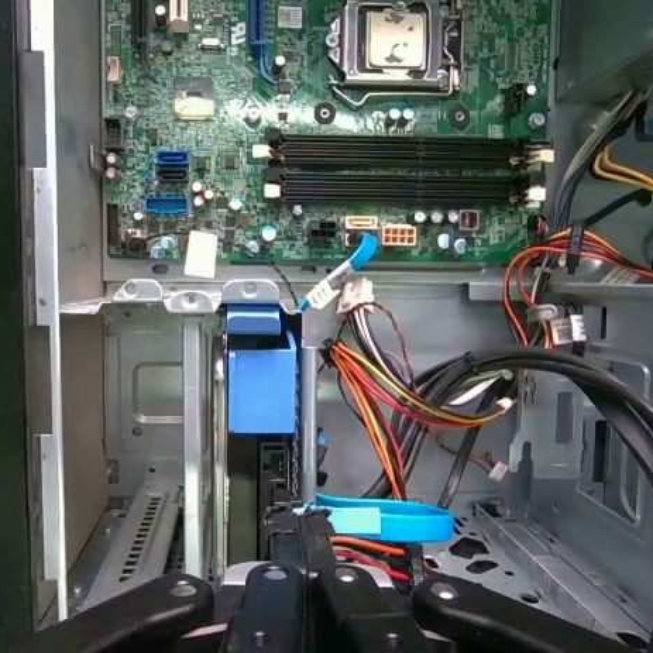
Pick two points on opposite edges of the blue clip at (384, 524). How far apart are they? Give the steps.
Actual span: about 1.4 cm
Endpoints: (383, 540), (386, 499)
Apparent span = sqrt((386 - 383)^2 + (540 - 499)^2) = 41 px
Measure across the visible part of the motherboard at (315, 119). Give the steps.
Actual span: about 24.5 cm
Endpoints: (103, 119), (547, 119)
Apparent span = 547 - 103 = 444 px
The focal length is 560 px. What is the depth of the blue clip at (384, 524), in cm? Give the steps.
Depth = focal length * actual span / apparent span = 560 * 1.4 / 41 = 19.1 cm
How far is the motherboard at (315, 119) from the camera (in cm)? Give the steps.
Depth = focal length * actual span / apparent span = 560 * 24.5 / 444 = 30.9 cm
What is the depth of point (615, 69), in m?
0.27
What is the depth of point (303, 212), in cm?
30.9
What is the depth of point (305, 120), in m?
0.31
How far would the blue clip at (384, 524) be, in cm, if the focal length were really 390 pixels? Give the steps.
Depth = focal length * actual span / apparent span = 390 * 1.4 / 41 = 13.3 cm
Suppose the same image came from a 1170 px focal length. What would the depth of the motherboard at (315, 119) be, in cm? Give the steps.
Depth = focal length * actual span / apparent span = 1170 * 24.5 / 444 = 64.6 cm
